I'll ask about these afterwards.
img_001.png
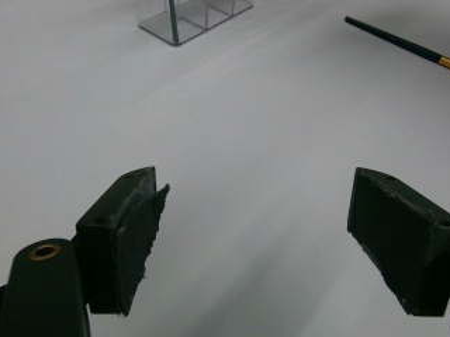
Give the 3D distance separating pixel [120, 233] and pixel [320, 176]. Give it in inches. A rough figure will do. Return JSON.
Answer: {"value_in": 6}
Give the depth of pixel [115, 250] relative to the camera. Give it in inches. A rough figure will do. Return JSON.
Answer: {"value_in": 3}
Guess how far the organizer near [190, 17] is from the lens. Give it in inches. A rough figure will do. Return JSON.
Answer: {"value_in": 11}
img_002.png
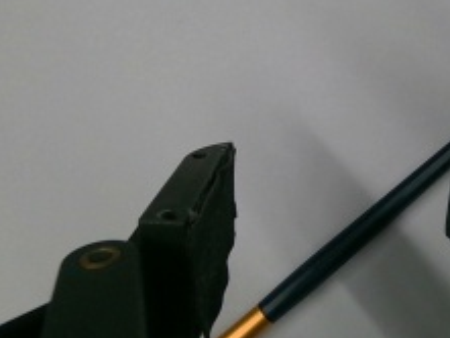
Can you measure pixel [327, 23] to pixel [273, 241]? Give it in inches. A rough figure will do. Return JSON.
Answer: {"value_in": 3}
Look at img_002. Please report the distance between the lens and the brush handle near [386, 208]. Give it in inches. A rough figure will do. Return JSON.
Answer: {"value_in": 5}
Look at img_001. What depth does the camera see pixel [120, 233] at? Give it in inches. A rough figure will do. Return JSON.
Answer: {"value_in": 3}
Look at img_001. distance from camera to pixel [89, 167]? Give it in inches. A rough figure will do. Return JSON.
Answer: {"value_in": 8}
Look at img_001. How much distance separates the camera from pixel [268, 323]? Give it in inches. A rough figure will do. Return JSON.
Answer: {"value_in": 6}
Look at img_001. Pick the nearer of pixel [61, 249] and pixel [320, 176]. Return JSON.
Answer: {"value": "pixel [61, 249]"}
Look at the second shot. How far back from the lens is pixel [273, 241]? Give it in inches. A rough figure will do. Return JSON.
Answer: {"value_in": 6}
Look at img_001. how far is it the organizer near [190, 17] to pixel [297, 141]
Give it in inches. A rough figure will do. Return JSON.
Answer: {"value_in": 6}
